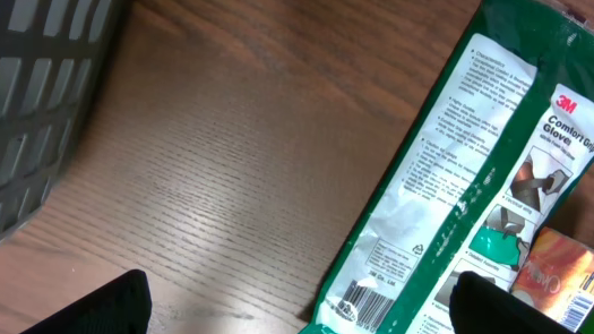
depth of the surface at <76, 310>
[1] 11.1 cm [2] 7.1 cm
2
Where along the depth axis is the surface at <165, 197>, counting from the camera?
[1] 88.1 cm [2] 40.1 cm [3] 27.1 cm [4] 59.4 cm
3
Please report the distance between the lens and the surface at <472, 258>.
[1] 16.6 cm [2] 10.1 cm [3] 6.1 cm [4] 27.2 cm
4
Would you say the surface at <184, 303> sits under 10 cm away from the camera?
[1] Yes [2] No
2
